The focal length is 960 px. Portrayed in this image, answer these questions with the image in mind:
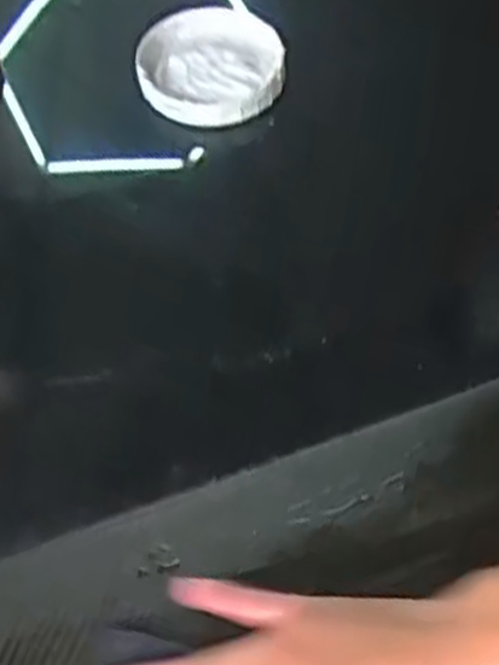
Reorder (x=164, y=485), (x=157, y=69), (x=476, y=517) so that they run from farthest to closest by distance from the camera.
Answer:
1. (x=157, y=69)
2. (x=164, y=485)
3. (x=476, y=517)

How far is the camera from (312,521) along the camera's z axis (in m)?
0.475

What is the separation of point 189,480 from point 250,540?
0.083m

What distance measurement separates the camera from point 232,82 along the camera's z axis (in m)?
0.679

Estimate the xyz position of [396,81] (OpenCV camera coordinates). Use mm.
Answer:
(232, -378, 1571)

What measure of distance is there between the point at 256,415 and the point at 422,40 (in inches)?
42.78

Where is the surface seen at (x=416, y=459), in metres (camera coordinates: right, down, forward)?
(0.087, 0.066, 0.494)

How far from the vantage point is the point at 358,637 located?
0.374 metres

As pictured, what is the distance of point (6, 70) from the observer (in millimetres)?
1802

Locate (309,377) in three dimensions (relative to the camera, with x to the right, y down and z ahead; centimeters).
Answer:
(3.4, 2.6, 54.9)

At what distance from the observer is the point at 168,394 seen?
0.554 meters

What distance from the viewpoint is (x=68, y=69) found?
1819mm

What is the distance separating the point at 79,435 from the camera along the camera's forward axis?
0.561m

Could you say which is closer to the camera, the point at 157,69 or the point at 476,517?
the point at 476,517

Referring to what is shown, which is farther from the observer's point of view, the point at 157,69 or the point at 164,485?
the point at 157,69

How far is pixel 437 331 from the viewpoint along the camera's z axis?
1.868 feet

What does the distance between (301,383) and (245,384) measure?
3.1cm

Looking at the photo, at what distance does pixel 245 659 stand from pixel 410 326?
24.7 centimetres

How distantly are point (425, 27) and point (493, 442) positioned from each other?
110.0 cm

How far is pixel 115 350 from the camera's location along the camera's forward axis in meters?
0.561

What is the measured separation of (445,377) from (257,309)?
0.374 feet

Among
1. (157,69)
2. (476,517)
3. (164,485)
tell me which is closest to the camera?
(476,517)
